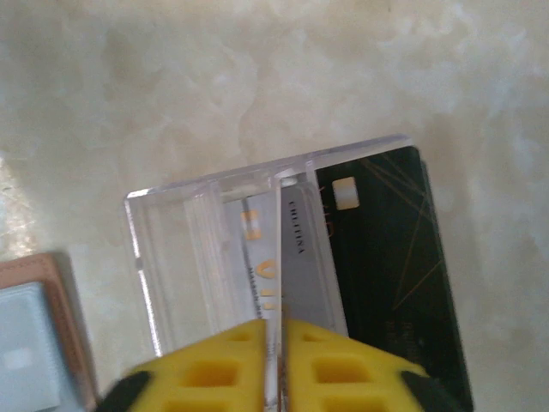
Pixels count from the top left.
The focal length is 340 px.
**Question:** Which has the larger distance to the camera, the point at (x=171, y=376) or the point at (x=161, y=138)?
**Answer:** the point at (x=161, y=138)

